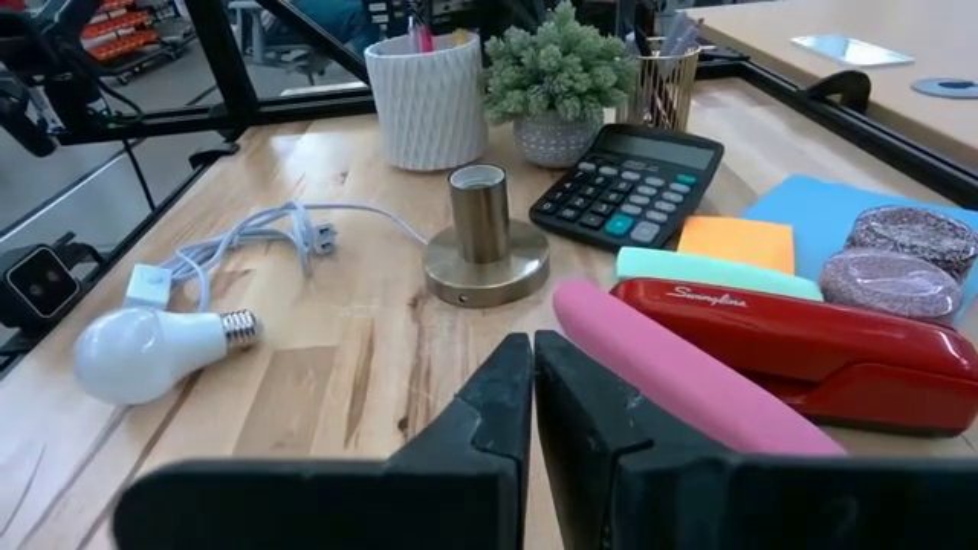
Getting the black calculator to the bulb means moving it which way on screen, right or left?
left
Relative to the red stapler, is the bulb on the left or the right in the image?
left
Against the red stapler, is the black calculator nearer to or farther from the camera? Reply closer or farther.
farther
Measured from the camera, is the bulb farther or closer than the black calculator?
closer
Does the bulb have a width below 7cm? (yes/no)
Yes.
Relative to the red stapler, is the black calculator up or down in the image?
up
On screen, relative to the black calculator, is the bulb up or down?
down
